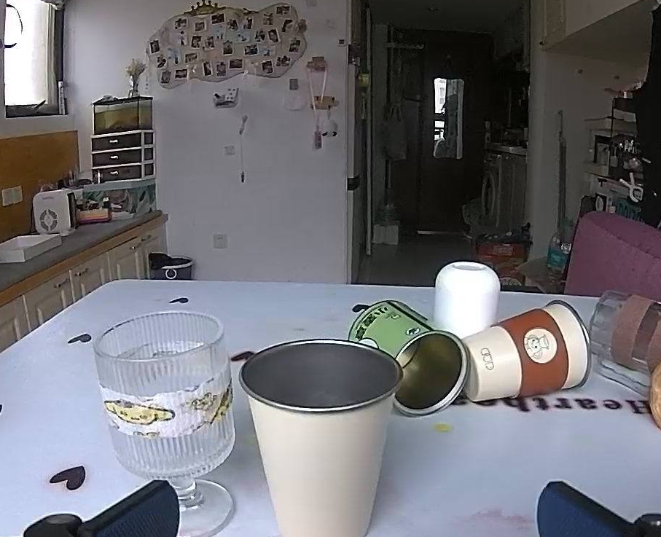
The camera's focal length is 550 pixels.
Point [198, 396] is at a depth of 10 inches.
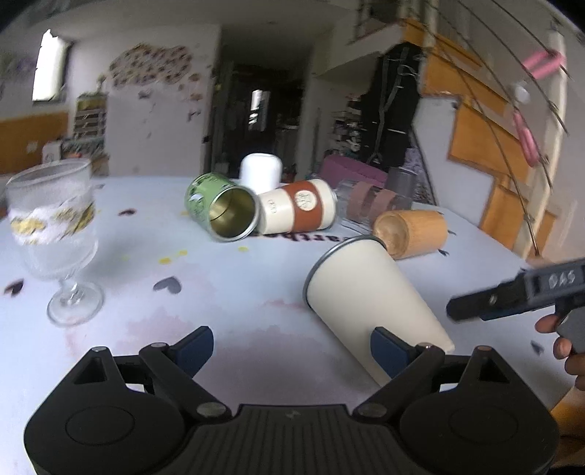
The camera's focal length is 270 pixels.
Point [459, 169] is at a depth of 30 inches.
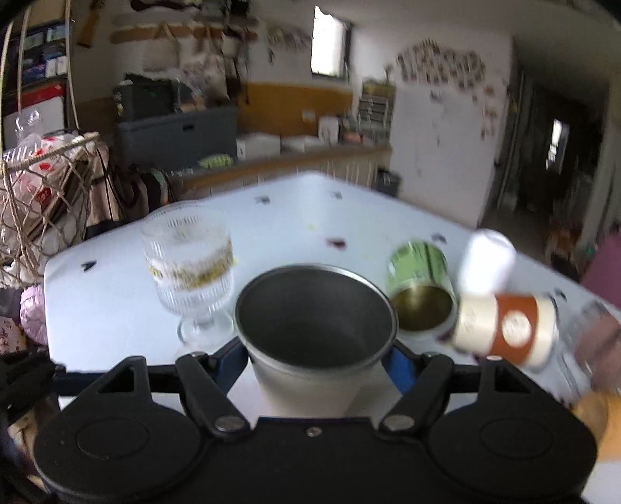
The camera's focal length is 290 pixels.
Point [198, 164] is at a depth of 61 inches.
